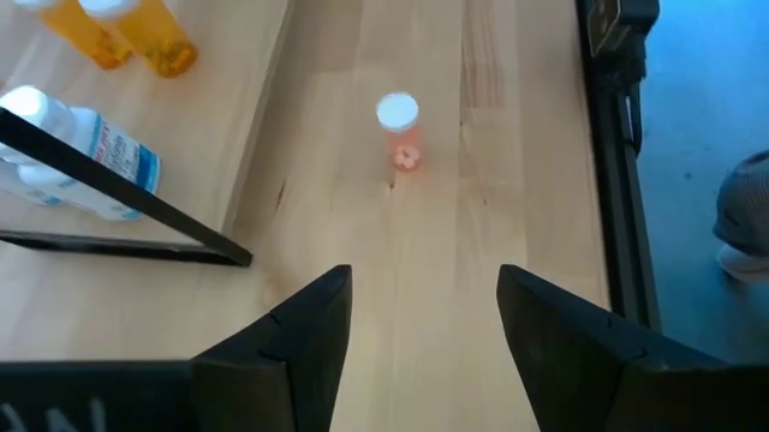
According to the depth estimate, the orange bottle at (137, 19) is 26.3 cm from the camera.
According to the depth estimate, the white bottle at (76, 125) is 21.3 cm from the camera.
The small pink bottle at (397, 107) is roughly 2.2 cm across.
